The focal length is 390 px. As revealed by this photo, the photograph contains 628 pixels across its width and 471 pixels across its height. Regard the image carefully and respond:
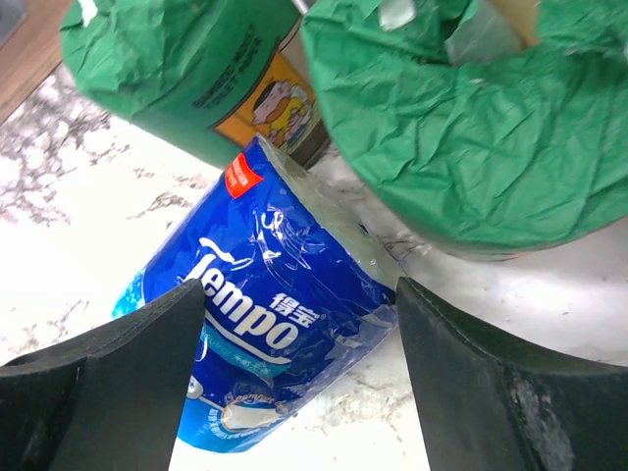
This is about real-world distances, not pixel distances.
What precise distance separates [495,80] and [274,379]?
0.128 m

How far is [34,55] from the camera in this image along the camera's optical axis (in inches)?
15.06

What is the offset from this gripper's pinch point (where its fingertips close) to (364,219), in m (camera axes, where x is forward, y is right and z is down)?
(0.085, 0.035, -0.031)

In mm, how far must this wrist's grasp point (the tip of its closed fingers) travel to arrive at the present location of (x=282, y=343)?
22

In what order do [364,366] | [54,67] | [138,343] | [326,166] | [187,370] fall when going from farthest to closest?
[54,67], [326,166], [364,366], [187,370], [138,343]

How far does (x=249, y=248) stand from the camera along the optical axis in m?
0.140

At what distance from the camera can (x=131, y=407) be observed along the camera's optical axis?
0.086 m

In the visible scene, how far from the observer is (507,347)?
7.9cm

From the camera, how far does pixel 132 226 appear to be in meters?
0.314

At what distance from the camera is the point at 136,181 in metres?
0.319

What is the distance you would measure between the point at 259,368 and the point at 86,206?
0.908 feet

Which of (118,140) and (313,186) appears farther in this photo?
(118,140)

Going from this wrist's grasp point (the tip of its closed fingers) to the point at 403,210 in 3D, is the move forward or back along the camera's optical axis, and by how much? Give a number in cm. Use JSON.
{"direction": "back", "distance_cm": 3.6}

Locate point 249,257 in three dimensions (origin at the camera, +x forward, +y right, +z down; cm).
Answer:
(13.9, -2.4, 0.7)

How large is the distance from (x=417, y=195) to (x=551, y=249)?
12.4 cm

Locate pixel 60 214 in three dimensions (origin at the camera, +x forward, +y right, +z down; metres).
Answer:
(0.355, -0.239, -0.022)

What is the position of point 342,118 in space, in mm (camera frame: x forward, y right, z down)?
(119, 8, -37)

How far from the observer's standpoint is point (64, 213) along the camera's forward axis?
352mm

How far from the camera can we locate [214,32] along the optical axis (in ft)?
0.480

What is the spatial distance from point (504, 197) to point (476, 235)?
1.2 cm

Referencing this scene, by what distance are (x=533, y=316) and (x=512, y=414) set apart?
0.506 feet

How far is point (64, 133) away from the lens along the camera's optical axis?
14.47 inches

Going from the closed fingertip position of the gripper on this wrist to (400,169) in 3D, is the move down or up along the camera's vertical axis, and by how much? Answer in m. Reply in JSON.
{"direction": "up", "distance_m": 0.039}

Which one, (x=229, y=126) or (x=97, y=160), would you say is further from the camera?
(x=97, y=160)

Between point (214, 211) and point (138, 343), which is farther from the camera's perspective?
point (214, 211)

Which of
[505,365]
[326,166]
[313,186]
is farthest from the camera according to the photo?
[326,166]

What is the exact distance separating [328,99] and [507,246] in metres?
0.067
